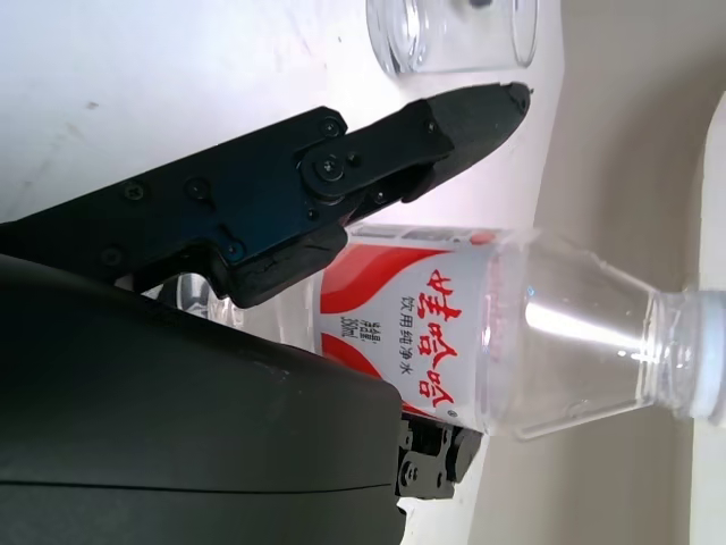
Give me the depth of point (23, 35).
Approximately 0.117 metres.
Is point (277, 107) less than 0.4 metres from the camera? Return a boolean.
true
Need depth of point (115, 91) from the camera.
0.139 metres or so.
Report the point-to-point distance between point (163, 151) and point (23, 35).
Straight line: 0.047 metres.
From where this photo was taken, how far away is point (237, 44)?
The camera is 0.176 metres from point (237, 44).
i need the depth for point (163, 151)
0.155 metres from the camera.
